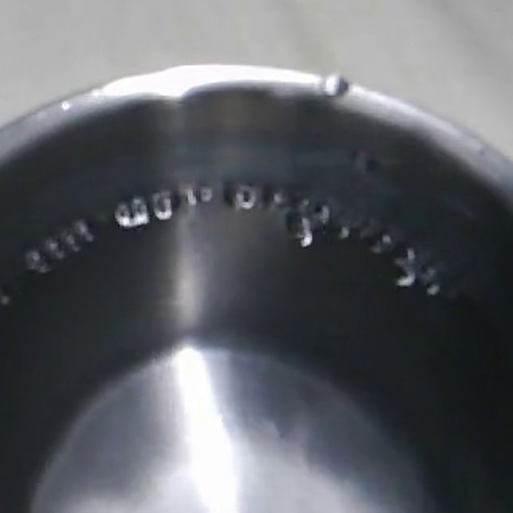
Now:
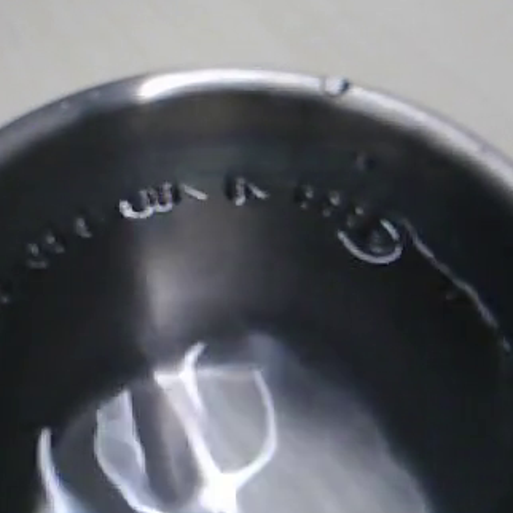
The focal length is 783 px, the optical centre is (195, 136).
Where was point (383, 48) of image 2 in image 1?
out of view
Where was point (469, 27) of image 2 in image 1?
out of view
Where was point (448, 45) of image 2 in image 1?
out of view
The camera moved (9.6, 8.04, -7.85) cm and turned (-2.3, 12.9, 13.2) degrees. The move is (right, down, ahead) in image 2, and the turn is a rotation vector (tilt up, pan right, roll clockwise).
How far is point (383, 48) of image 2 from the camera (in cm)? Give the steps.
Match in image 1: out of view, so can't triangulate
Estimated depth ≈ 26.1 cm
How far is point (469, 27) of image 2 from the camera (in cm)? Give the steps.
Match in image 1: out of view, so can't triangulate
Estimated depth ≈ 26.8 cm
